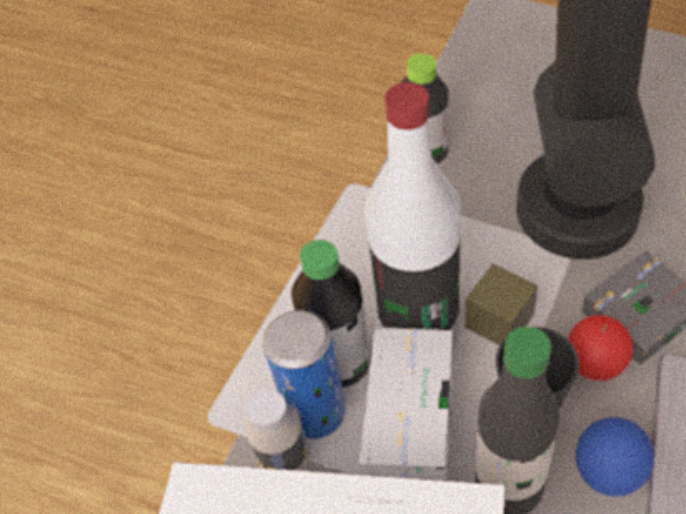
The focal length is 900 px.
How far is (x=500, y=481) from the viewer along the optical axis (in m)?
0.684

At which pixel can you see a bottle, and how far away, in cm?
(275, 433), 72.3 cm

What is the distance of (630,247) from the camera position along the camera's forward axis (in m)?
0.897

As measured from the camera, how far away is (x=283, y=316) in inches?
28.50

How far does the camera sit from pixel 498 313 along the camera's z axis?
2.639 feet

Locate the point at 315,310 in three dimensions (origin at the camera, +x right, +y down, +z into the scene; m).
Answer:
(-0.021, 0.043, 0.738)

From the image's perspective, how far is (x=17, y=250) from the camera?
2.123m

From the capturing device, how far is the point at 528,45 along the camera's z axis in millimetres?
1096

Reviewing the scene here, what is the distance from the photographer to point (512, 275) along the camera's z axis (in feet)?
2.718

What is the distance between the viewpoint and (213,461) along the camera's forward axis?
1759mm

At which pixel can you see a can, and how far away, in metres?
(305,370), 0.704 metres

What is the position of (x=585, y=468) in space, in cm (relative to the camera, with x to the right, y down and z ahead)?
(19.8, 17.5, 71.3)

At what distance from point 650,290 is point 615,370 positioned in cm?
10.3
